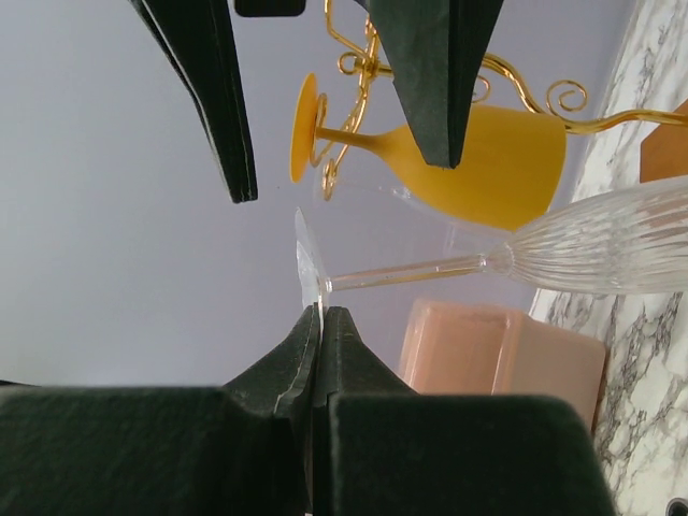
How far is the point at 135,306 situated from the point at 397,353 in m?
0.530

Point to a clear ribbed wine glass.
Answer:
[586,253]

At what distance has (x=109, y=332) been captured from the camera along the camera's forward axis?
864mm

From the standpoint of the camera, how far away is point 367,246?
30.10 inches

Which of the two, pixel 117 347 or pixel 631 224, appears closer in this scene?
pixel 631 224

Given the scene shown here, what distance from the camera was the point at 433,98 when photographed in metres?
0.139

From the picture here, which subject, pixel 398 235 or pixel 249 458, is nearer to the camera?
pixel 249 458

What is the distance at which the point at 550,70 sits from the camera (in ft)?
2.143

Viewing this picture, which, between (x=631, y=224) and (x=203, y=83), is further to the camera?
(x=631, y=224)

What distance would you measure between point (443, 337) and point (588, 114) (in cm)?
45.4

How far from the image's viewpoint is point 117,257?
0.809 m

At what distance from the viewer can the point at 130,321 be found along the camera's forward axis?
2.796 ft

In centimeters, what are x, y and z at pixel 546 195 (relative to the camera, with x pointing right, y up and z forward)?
(12.3, 4.2, 25.9)

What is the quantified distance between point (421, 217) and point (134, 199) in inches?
20.61

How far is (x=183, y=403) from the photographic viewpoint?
3.3 cm

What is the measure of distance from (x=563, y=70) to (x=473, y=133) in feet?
1.702

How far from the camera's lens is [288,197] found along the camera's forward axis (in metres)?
0.749

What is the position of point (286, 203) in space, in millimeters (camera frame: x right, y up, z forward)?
(-108, 106, 753)
